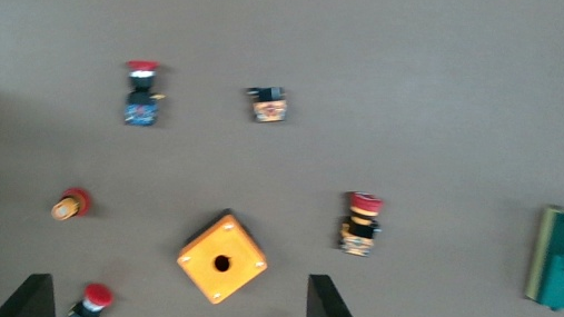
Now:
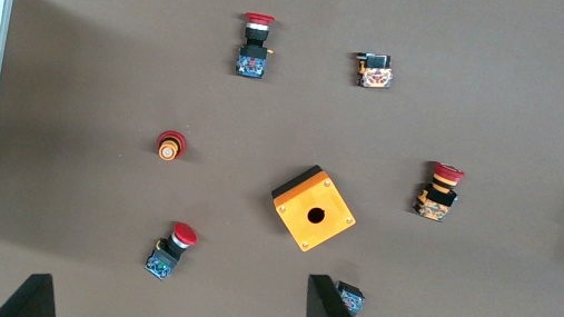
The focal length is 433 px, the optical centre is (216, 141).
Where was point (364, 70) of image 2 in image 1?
[257, 105]
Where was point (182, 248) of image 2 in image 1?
[96, 311]
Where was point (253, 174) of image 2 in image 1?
[162, 224]
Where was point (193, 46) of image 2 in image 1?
[84, 100]
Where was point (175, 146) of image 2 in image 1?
[74, 203]
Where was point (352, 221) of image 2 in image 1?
[263, 266]
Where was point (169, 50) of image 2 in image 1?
[62, 107]
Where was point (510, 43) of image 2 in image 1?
[407, 61]
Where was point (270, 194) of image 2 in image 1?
[183, 243]
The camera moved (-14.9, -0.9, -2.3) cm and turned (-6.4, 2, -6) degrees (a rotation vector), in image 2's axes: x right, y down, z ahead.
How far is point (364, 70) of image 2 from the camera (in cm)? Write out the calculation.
Same point in image 1: (257, 105)
Lens distortion: small
Corrected for the turn = (257, 105) rotated by (6.4, -2, 6) degrees = (248, 60)
Disparity in x = 248 - 364 = -116 px
Pixels from centre = 248 - 216 = 32 px
Depth = (focal length * move right - pixels from centre * move ahead) / disparity = (433 * (-14.9) - 32 * (-2.3)) / (-116) = (-6451.7 - (-73.6)) / (-116) = -6378.1 / (-116) = 55.0 cm
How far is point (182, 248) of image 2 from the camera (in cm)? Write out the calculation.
Same point in image 1: (96, 311)
Lens distortion: small
Corrected for the turn = (96, 311) rotated by (6.4, -2, 6) degrees = (70, 245)
Disparity in x = 70 - 182 = -112 px
Pixels from centre = 70 - 216 = -146 px
Depth = (focal length * move right - pixels from centre * move ahead) / disparity = (433 * (-14.9) - (-146) * (-2.3)) / (-112) = (-6451.7 - 335.8) / (-112) = -6787.5 / (-112) = 60.6 cm
